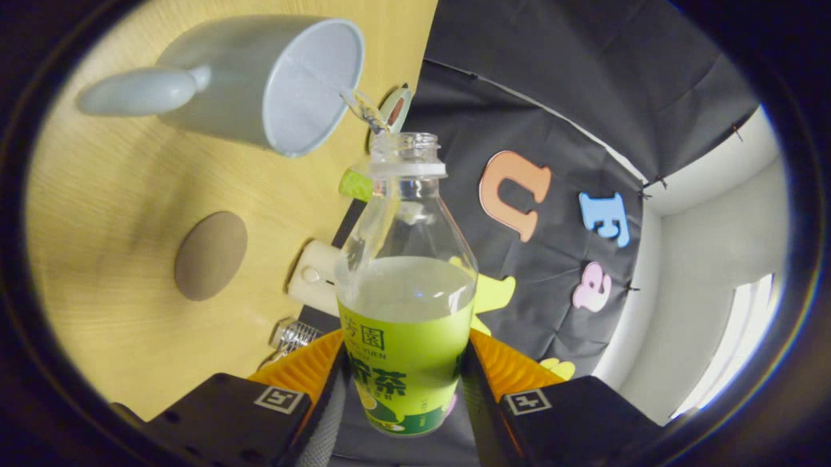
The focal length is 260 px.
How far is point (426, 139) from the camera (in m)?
0.094
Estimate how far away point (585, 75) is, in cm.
63.2
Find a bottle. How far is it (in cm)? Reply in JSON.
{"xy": [405, 268], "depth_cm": 9.0}
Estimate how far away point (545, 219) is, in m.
0.881
